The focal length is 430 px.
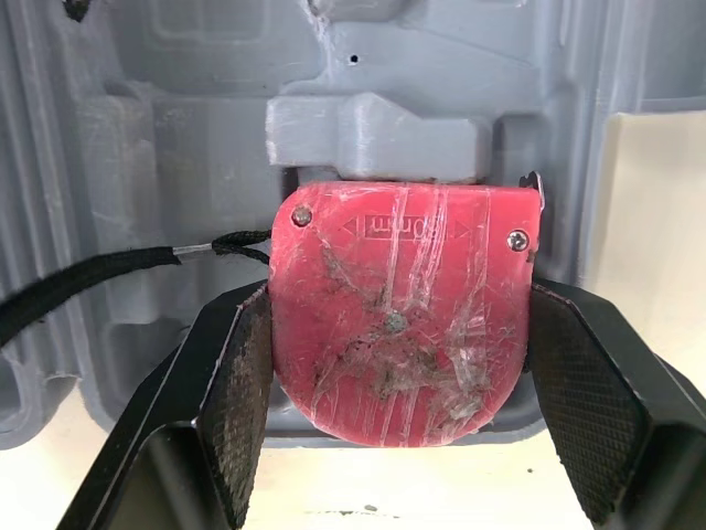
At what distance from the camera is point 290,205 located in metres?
0.090

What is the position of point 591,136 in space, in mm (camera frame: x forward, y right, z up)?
(92, 51, 28)

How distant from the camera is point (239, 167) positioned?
0.340 ft

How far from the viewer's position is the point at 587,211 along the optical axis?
3.71 inches

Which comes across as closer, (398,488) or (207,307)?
(207,307)

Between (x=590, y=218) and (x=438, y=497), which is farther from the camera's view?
(x=438, y=497)

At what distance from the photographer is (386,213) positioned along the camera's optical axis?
8.7cm

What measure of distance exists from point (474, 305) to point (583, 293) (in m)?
0.020

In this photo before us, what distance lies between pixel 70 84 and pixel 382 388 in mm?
91

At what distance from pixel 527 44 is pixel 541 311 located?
0.061 meters

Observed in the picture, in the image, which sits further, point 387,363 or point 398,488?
point 398,488

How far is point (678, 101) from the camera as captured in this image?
0.292 ft

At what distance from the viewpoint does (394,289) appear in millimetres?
87

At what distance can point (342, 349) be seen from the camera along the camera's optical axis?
0.089 meters

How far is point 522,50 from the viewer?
0.321 feet

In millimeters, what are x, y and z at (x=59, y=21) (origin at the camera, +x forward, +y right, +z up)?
(87, -60, 50)

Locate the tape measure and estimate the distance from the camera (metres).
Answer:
(397,320), 0.088 metres

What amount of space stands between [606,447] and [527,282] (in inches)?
1.37
